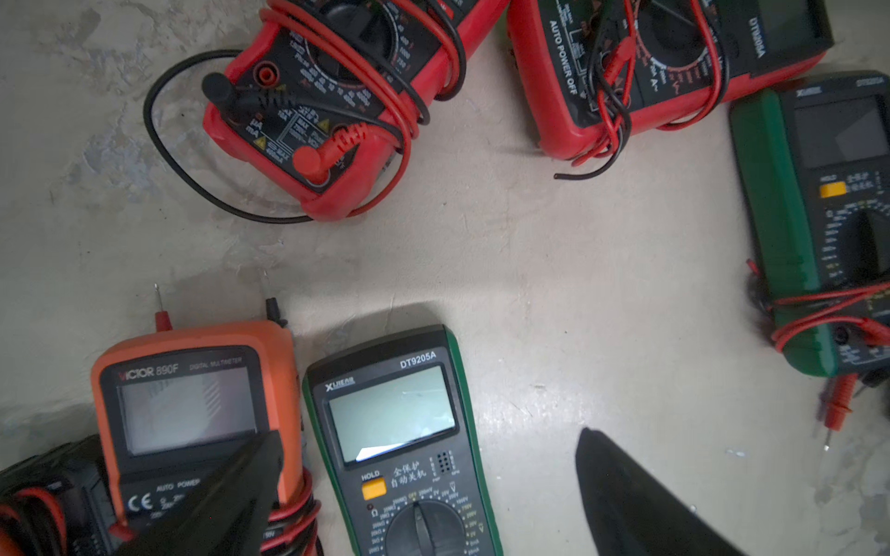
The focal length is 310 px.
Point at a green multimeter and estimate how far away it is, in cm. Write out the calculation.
Pixel: (387, 394)
Opposite edges: (327, 470), (476, 438)
Apparent span = √((476 − 327)² + (470 − 438)²) = 152 px
Real span ≈ 8.0 cm
Distance from the camera = focal length × real span ÷ apparent span = 310 × 8.0 ÷ 152 = 16.3 cm
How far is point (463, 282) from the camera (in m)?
0.19
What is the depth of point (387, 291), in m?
0.19
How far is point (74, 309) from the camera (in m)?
0.17
